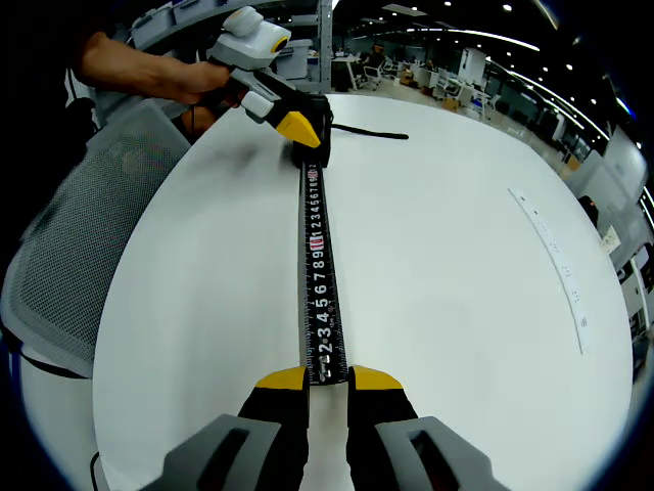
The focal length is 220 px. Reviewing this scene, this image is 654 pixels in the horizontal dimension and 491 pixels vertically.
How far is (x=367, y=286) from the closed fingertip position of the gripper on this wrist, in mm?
63

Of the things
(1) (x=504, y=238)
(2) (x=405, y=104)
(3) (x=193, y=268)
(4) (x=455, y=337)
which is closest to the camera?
(4) (x=455, y=337)

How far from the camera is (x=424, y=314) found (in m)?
0.153

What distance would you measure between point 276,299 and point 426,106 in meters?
0.701

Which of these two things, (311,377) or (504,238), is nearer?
(311,377)

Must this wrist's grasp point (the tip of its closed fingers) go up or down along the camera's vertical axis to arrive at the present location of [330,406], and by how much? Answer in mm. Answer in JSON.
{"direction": "down", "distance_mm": 31}

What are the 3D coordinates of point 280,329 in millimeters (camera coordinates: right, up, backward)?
(-35, -48, -144)

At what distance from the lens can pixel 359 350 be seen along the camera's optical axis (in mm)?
139

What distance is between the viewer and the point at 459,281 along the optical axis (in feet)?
0.555

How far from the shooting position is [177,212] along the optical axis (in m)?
0.211

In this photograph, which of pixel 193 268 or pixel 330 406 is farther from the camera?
pixel 193 268

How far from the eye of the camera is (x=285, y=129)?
19.8cm

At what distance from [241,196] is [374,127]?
0.279 metres

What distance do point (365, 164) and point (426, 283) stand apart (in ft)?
0.578

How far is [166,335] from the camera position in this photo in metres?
0.133

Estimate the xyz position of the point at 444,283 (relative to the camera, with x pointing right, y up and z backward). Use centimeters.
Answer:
(9.8, -1.9, -16.8)

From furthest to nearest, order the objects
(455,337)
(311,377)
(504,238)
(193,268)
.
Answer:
(504,238) > (193,268) > (455,337) > (311,377)

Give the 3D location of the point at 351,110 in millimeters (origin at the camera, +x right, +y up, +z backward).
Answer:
(46, 335, -396)

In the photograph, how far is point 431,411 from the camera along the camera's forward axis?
11.2 centimetres

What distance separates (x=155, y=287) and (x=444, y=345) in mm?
255

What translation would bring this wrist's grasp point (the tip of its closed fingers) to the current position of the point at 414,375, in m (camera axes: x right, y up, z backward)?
(0.054, -0.018, -0.002)

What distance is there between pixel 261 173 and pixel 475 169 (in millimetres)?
345

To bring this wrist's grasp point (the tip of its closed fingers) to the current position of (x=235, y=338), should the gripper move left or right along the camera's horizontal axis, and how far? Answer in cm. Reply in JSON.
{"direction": "left", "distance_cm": 7.3}

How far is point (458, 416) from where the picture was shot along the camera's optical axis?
10.7cm

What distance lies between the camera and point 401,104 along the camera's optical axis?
0.470 metres

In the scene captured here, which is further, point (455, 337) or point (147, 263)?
point (147, 263)

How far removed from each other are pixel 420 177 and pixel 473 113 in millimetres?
4785
